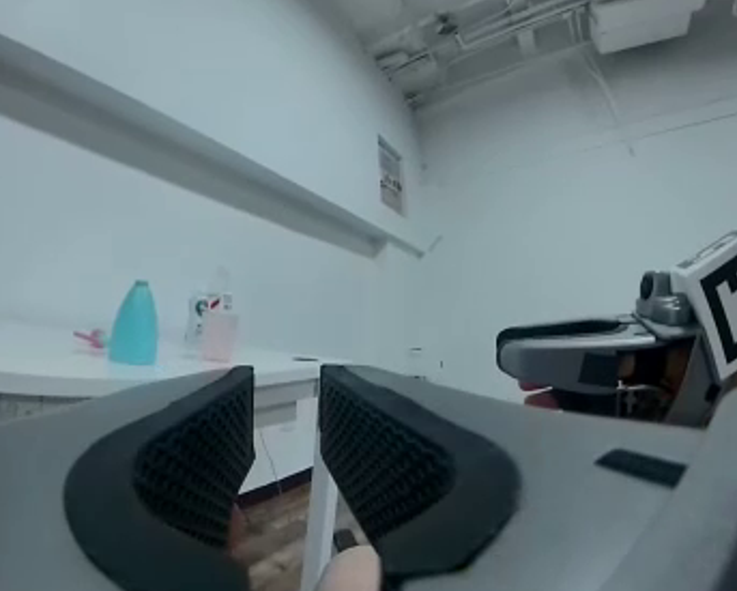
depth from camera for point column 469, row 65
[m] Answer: 2.667 m
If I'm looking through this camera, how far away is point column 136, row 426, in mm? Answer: 66 mm
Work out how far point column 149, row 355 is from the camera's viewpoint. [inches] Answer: 18.6 in
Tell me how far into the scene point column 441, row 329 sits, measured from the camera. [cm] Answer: 277.3 cm
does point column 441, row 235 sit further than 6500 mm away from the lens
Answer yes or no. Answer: no
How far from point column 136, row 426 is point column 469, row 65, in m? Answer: 3.565 m
